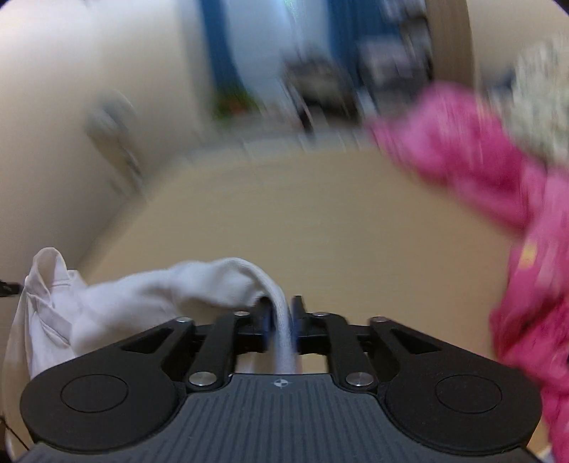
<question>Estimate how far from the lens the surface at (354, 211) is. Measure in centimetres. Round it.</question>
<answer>I'd estimate 79 cm.</answer>
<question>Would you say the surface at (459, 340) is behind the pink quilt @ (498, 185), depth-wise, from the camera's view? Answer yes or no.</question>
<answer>no</answer>
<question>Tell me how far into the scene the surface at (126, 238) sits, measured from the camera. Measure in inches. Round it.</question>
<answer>33 in, roughly.</answer>
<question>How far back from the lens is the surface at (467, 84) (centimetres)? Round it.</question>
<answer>Close to 140 cm.</answer>
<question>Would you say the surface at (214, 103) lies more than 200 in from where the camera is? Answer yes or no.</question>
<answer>no</answer>
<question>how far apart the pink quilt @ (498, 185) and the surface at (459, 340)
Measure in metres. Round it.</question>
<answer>0.69 m or so.</answer>
